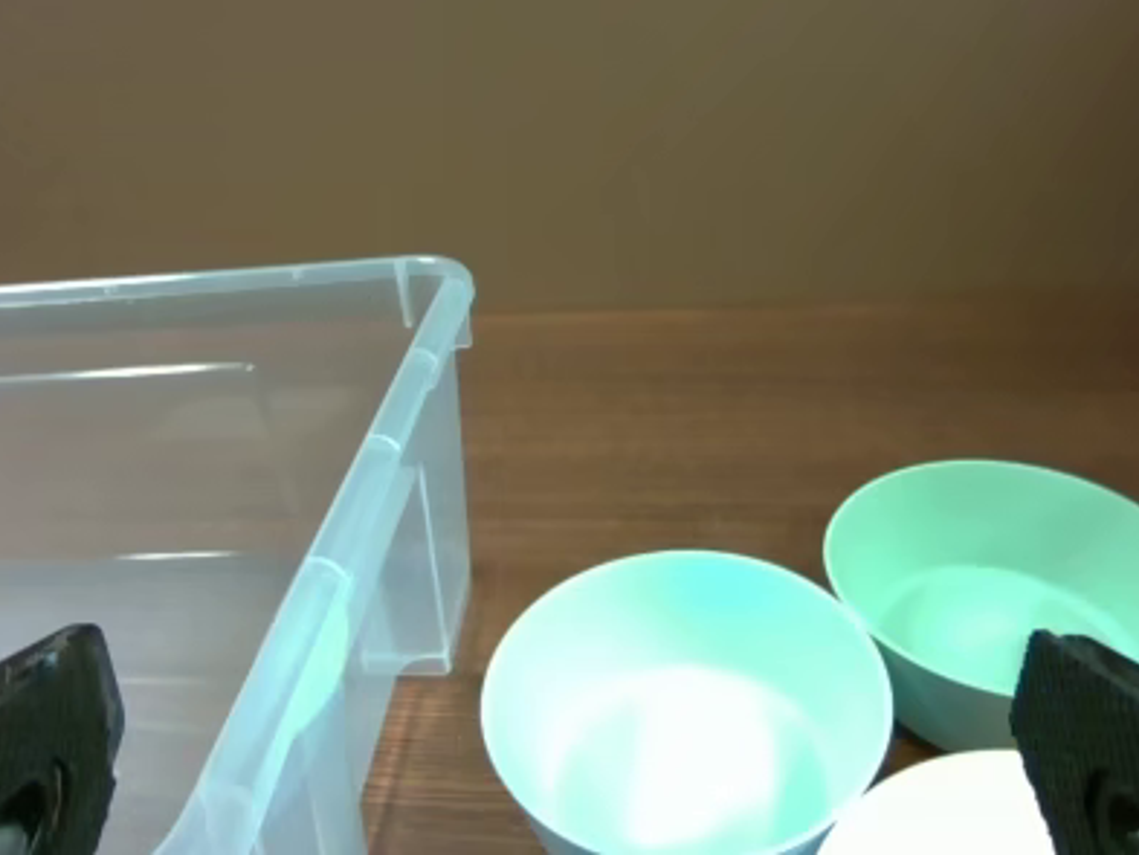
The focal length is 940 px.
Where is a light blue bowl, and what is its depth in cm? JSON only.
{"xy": [685, 699], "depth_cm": 32.4}
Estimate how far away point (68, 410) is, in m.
0.393
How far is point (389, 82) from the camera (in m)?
0.583
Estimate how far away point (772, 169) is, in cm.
58.8
